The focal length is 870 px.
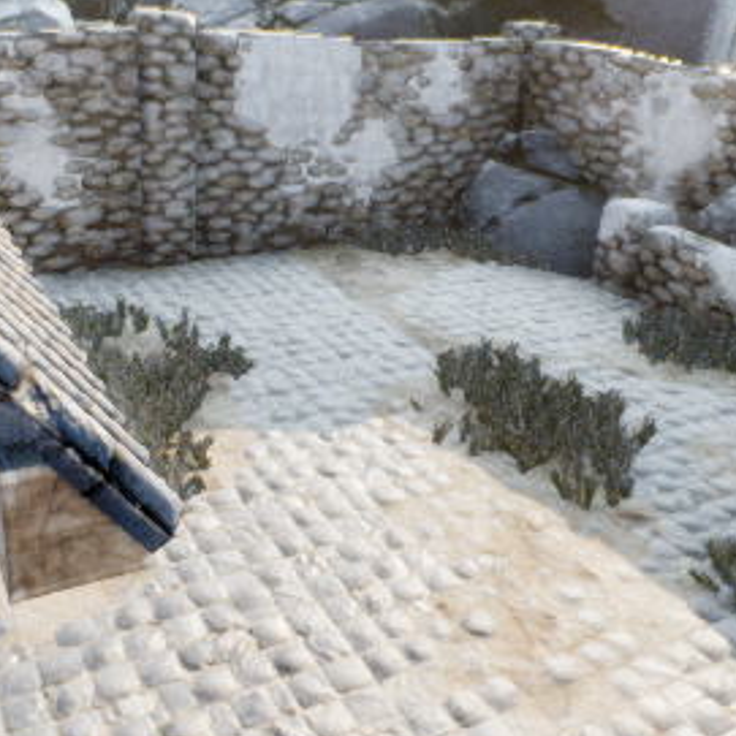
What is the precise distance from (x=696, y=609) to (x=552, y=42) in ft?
30.9

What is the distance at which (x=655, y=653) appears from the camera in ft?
18.9

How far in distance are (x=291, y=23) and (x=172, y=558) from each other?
10974 mm

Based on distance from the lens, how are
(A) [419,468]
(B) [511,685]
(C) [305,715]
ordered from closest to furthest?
(C) [305,715] → (B) [511,685] → (A) [419,468]

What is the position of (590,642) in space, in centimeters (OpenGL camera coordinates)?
(140, -171, -580)

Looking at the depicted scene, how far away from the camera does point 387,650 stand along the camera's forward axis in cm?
555

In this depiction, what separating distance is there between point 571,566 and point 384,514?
141 cm

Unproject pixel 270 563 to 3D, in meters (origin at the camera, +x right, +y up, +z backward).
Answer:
(-0.70, -1.34, -6.18)

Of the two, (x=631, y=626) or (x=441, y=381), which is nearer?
(x=631, y=626)

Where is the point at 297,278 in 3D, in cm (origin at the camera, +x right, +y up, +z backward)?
(-96, 123, -1146)

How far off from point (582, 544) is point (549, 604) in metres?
0.79

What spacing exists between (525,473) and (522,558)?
1.17m

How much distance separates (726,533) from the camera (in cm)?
703

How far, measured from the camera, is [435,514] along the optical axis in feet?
22.6

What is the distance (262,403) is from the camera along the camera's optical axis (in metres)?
8.26

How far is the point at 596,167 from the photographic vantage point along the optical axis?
41.8 ft

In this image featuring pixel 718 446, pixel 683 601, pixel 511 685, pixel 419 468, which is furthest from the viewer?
pixel 718 446

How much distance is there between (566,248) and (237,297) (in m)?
4.93

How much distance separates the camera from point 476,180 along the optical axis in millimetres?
13397

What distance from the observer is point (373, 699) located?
17.0ft

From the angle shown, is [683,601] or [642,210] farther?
[642,210]

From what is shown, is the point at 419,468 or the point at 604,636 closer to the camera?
the point at 604,636

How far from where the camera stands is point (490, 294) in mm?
11485
